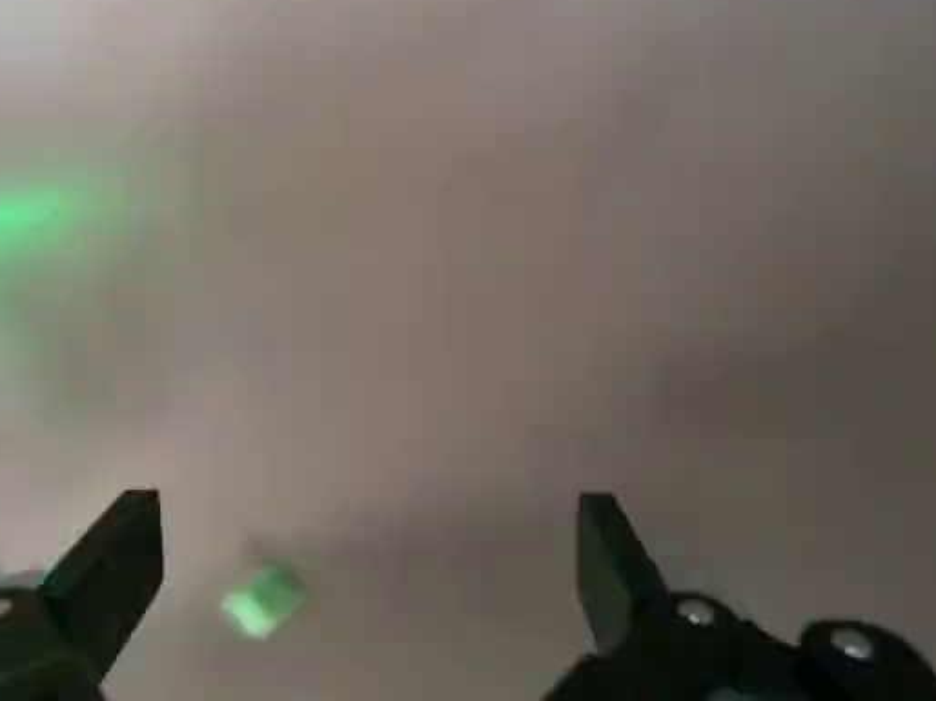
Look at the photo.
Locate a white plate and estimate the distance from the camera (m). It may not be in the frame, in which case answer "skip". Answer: skip
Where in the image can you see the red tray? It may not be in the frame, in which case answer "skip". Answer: skip
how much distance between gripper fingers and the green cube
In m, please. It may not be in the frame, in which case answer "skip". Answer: 0.208 m
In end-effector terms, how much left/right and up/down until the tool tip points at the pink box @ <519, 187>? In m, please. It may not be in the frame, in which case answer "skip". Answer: skip
